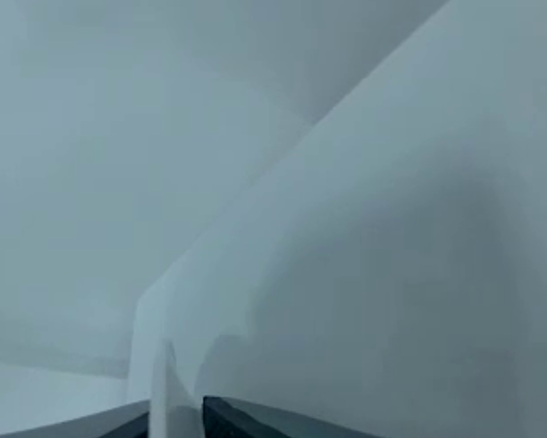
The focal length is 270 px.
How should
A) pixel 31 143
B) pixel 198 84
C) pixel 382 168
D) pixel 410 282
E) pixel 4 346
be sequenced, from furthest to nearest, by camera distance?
pixel 198 84
pixel 31 143
pixel 4 346
pixel 382 168
pixel 410 282

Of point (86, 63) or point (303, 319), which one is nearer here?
point (303, 319)

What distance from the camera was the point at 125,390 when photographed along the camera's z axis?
29.6 centimetres

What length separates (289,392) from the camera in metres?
0.12

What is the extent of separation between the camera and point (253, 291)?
163mm

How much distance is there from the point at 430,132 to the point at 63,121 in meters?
0.56

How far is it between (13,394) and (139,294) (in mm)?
253

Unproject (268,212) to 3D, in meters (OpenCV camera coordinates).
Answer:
(-0.003, -0.004, 0.182)

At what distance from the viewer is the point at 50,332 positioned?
283 millimetres

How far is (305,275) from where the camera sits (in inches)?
5.33

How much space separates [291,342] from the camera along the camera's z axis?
0.409 feet

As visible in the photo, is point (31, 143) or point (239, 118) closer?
point (31, 143)

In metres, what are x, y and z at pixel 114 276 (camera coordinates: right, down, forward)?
(-0.261, 0.092, 0.387)

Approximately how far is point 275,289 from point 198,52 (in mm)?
639

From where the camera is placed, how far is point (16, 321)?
25.7cm

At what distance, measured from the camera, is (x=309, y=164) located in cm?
16.3

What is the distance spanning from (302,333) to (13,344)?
1.361 feet

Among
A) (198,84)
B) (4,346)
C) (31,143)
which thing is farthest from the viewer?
(198,84)

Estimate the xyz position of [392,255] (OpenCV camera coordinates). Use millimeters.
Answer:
(45, 12, 103)

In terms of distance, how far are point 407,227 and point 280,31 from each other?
0.72 meters

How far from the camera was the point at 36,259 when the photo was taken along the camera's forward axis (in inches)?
12.42

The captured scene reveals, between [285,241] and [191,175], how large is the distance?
44.6cm

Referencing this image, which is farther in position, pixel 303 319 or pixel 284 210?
pixel 284 210
